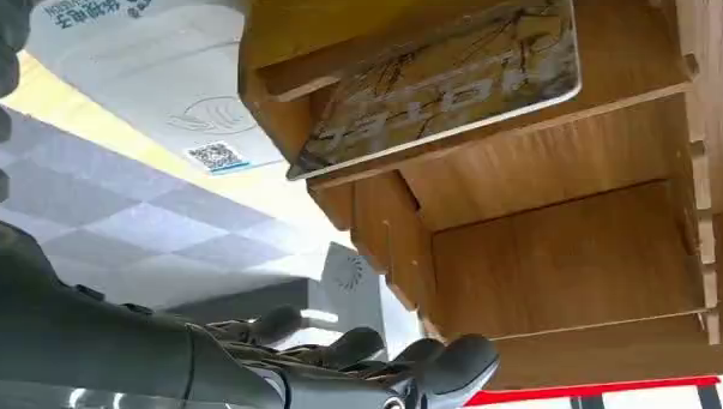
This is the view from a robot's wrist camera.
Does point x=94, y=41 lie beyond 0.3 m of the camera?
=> no
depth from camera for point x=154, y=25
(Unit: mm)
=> about 165 mm
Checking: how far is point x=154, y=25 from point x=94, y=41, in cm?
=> about 2.3 cm
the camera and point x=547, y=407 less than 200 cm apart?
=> no
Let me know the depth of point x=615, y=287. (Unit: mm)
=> about 192 mm
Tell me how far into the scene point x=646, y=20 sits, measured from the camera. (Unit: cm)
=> about 12.2 cm
